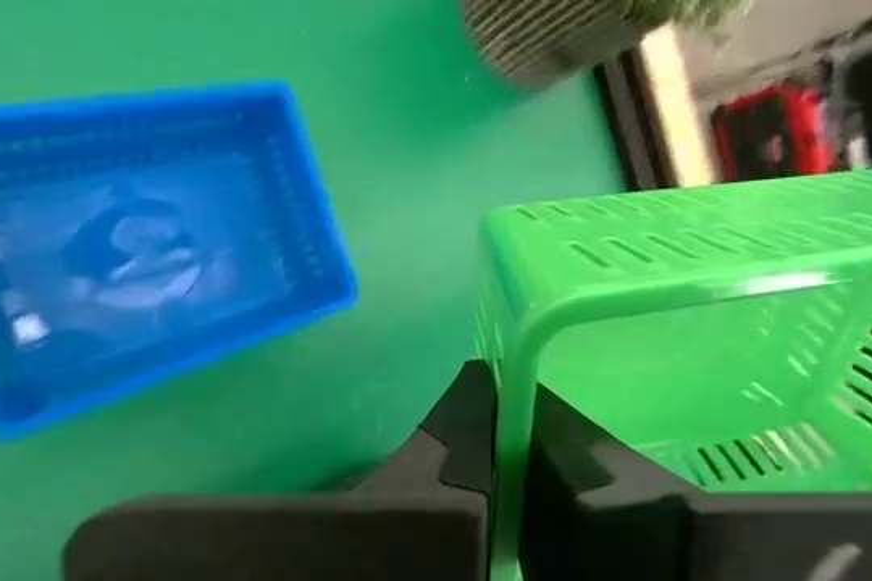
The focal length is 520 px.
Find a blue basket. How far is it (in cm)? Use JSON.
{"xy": [133, 242], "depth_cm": 25.6}
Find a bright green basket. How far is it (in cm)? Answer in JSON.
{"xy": [727, 313], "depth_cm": 16.2}
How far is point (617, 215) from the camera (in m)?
0.10
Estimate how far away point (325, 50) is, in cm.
34.0
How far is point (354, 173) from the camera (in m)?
0.34
